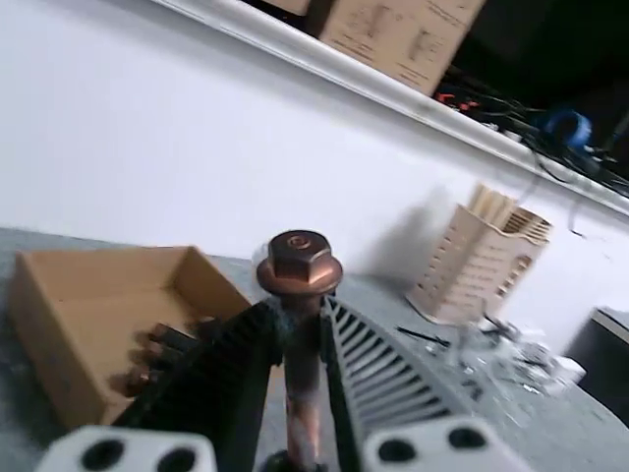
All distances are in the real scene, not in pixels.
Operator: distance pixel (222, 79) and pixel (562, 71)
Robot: About 78.0 cm
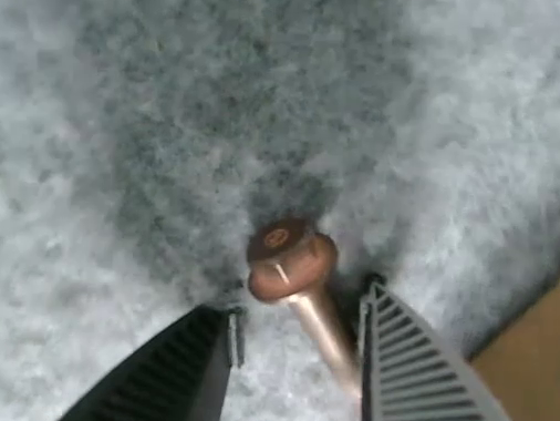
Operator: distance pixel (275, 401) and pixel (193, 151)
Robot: About 6.2 cm
